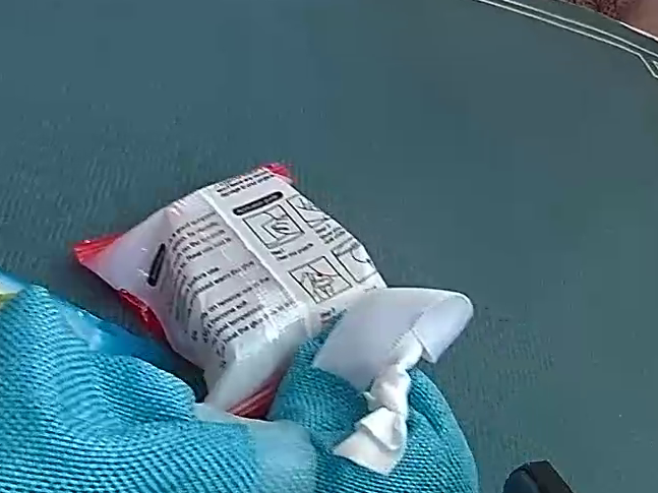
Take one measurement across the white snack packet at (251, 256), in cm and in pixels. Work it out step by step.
Real size ~ 5.1 cm
Edges: (163, 335), (313, 202)
Size in pixels = sqrt((313 - 163)**2 + (335 - 202)**2) = 200 px
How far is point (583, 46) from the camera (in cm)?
32.9
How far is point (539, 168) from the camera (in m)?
0.239
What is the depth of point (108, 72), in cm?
22.1
